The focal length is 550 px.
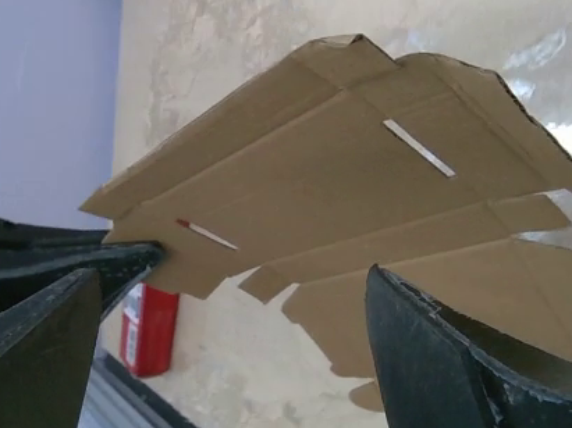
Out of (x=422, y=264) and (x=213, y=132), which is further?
(x=422, y=264)

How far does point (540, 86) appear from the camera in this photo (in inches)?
11.24

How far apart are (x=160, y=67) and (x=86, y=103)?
171mm

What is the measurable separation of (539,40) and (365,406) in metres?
0.24

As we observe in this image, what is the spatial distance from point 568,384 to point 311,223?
181 mm

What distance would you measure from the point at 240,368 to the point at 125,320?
0.16 meters

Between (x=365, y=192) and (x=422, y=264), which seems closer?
(x=365, y=192)

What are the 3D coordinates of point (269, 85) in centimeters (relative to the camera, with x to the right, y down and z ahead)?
(-0.6, -4.3, 18.3)

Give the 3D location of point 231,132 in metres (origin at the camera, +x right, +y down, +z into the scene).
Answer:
(-0.021, -0.031, 0.207)

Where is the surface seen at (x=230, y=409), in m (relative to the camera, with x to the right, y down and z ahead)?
(-0.051, 0.177, 0.491)

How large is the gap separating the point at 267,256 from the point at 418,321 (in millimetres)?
184

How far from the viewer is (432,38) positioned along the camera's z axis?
1.098 ft

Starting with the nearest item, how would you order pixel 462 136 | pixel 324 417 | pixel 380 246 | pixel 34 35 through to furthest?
pixel 462 136, pixel 380 246, pixel 324 417, pixel 34 35

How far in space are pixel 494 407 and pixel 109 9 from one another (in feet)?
2.53

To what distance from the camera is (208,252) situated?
0.29 metres

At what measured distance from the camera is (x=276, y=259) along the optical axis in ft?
0.95

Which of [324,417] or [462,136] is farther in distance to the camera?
[324,417]

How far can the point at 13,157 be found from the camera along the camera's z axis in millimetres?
675

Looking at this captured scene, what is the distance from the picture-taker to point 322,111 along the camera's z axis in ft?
0.62

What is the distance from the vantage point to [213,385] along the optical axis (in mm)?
516

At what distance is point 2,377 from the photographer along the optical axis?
8.3 centimetres

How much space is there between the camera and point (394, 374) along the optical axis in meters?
0.12

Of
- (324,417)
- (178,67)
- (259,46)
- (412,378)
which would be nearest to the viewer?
(412,378)
